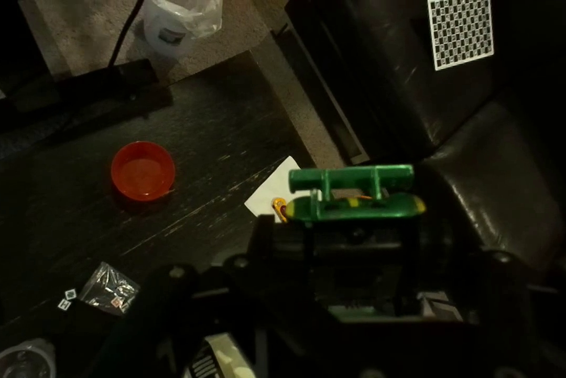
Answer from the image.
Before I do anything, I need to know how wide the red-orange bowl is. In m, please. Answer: About 0.125 m.
